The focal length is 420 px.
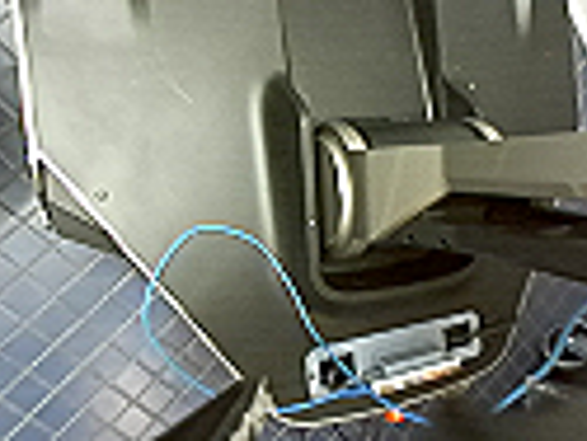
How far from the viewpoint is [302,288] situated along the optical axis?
16.23 inches

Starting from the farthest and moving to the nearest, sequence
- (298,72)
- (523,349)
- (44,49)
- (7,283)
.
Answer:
(523,349) → (7,283) → (298,72) → (44,49)

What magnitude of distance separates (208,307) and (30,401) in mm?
489

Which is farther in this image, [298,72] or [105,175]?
[298,72]

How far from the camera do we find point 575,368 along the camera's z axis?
888 mm

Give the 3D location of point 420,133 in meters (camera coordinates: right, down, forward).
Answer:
(0.115, -0.079, 0.378)

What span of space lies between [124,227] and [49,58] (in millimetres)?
151

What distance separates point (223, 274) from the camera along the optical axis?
1.289 feet

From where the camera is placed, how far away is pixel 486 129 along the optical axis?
1.321 ft

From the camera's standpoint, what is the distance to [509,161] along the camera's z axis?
0.726ft

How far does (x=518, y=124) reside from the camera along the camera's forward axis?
522mm

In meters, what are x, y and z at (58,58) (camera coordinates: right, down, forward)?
(-0.194, -0.135, 0.361)

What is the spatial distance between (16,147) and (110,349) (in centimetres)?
34.5

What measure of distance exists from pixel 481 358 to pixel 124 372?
568mm

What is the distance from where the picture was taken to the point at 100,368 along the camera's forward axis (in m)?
0.706

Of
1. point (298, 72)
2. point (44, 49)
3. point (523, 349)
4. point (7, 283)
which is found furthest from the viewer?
point (523, 349)

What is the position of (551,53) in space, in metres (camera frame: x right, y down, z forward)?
(0.341, -0.220, 0.541)

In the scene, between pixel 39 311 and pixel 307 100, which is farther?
pixel 39 311

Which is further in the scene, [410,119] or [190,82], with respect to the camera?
[410,119]

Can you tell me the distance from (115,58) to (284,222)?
8.10 inches

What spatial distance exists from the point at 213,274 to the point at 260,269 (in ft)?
0.145

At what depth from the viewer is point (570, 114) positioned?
21.67 inches

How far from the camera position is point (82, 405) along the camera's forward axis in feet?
2.302
